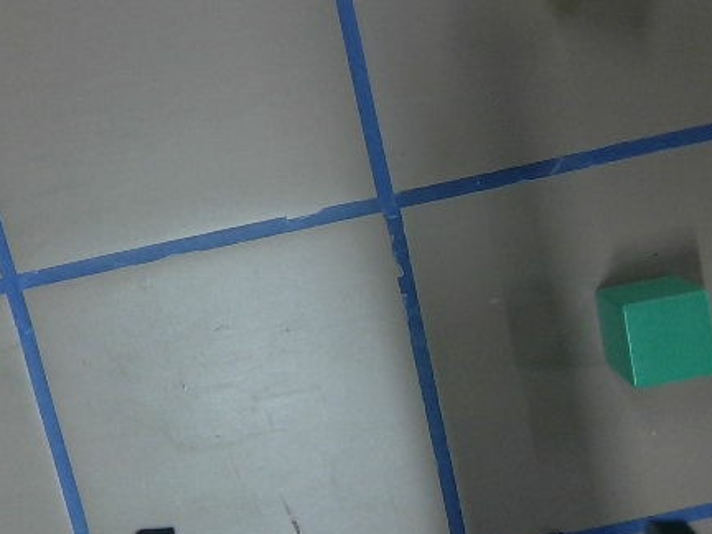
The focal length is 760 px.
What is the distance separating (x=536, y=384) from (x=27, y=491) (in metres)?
0.335

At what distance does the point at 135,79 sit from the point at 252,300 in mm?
150

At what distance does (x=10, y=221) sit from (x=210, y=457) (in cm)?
19.3

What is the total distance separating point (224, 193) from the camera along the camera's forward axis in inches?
18.26

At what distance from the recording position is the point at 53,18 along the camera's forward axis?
0.447m

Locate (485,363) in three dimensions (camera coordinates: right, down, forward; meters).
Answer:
(0.081, 0.061, 0.481)

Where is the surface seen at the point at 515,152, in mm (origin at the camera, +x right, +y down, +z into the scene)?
(95, -69, 461)

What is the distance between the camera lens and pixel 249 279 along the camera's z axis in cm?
47.2

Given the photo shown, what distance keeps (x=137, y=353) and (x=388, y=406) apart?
0.161m

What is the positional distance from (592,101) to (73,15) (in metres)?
0.311

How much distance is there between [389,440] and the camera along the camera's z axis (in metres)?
0.489

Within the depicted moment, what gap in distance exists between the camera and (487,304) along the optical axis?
0.475 m

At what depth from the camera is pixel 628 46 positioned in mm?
451

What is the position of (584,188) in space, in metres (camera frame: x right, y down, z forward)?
(0.138, -0.047, 0.464)

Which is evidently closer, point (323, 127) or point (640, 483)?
point (323, 127)

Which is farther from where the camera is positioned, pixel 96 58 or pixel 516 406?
pixel 516 406

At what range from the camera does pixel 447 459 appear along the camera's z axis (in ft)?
1.611

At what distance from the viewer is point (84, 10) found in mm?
447

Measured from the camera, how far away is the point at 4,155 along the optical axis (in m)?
0.460

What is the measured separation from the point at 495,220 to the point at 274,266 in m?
0.138

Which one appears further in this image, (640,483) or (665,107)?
(640,483)
